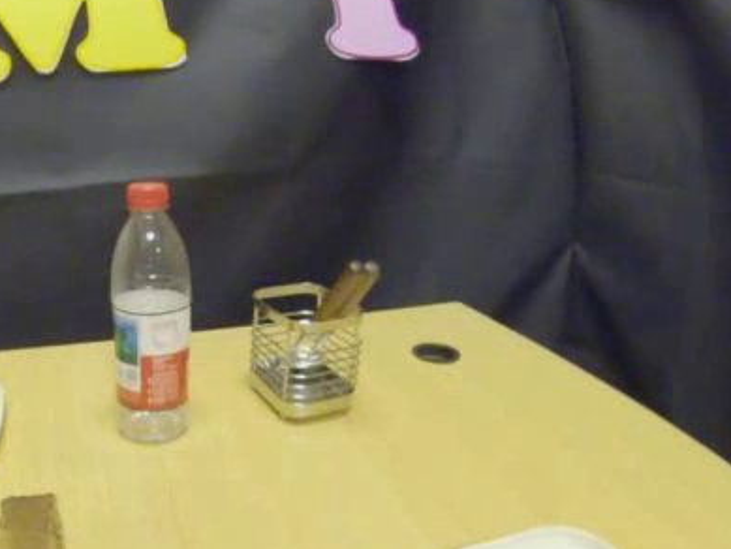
1. Camera distance of the surface at column 136, row 405?
A: 18 in
B: 8 in
A: 18 in
2. Is it more than 12 in from the camera to the wooden table located at column 493, row 450?
A: No
B: Yes
B: Yes
3. From this vantage point, how far off is the surface at column 491, row 457?
A: 20 in
B: 14 in
A: 20 in
4. Let me check the distance from the surface at column 136, row 405 to the wooden table located at column 493, row 450.
A: 13 in
B: 19 in
A: 13 in
